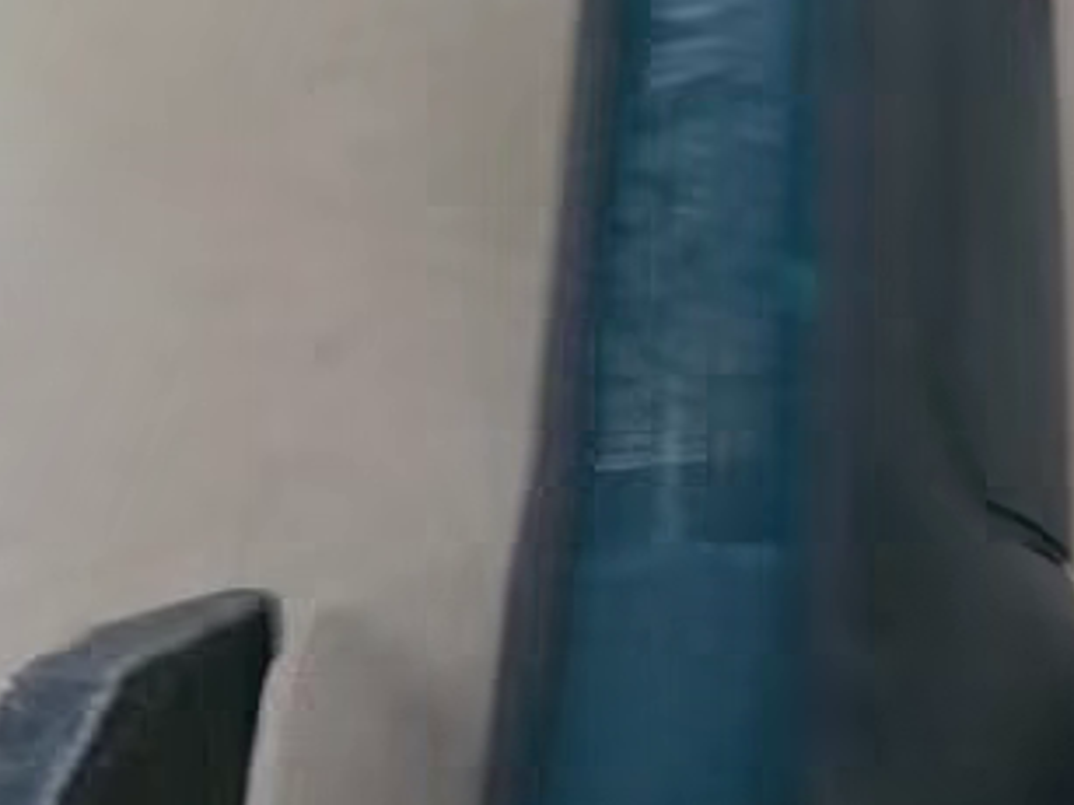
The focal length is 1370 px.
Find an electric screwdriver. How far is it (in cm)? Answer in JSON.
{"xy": [788, 456], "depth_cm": 7.9}
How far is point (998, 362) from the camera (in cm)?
8.7
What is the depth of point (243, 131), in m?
0.126
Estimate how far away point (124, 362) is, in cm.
12.0
